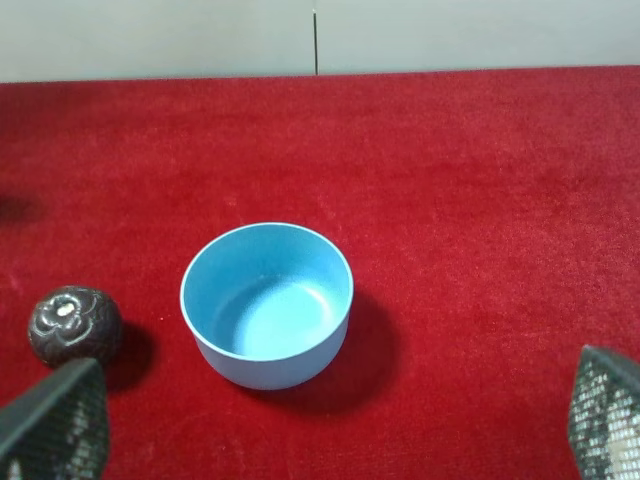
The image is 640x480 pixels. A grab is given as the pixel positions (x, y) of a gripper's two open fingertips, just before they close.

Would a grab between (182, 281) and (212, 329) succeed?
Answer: No

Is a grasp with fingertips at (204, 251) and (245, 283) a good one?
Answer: Yes

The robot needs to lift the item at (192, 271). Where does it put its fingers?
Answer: [[163, 299], [230, 310]]

